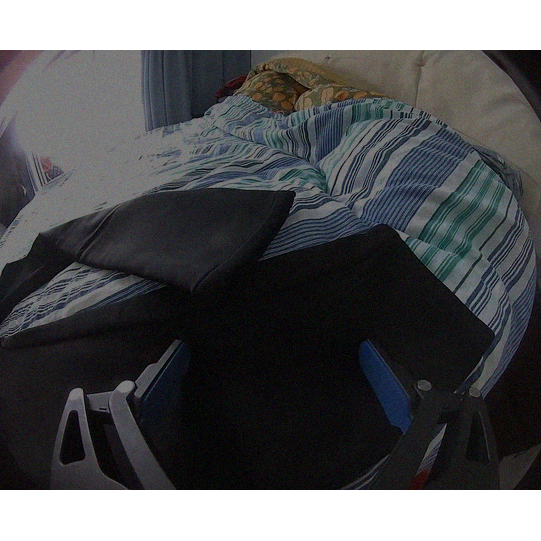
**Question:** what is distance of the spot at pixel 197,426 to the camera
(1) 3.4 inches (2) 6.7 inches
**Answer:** 1

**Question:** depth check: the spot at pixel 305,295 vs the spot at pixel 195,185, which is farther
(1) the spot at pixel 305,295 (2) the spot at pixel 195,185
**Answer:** 2

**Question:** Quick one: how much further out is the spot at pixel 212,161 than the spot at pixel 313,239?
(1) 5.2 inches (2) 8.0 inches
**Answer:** 2

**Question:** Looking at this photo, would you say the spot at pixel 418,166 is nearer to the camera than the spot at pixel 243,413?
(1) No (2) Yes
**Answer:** 1

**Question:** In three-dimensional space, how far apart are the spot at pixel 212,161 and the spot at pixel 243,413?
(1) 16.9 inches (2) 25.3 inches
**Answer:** 1

